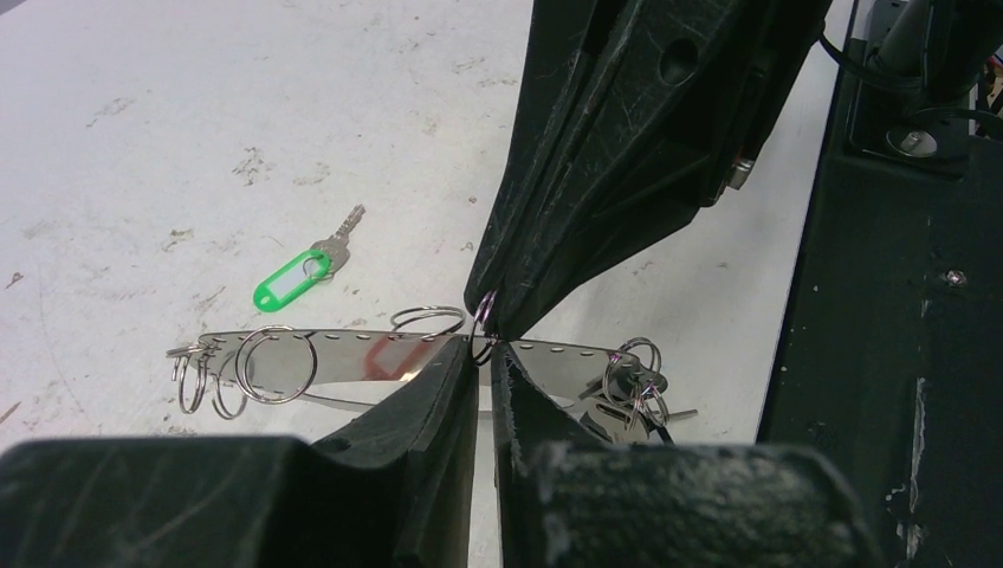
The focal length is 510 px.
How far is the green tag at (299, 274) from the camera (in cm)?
28.5
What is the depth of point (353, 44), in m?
0.426
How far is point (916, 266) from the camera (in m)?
0.290
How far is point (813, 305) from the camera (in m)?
0.280
